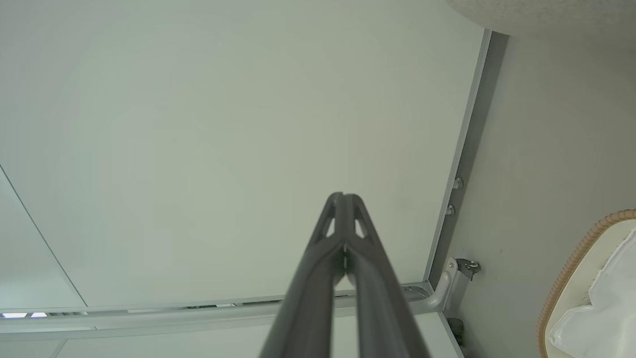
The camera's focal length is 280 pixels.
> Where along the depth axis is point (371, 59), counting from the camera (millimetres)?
Maybe 607 millimetres.
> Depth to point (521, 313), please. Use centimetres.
About 59 centimetres from the camera.
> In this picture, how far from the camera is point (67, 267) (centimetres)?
Roughly 82 centimetres from the viewpoint.
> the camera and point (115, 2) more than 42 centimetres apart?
Yes.
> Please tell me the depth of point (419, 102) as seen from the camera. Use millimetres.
Estimated at 653 millimetres.
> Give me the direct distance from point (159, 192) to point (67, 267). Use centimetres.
Roughly 40 centimetres in a straight line.
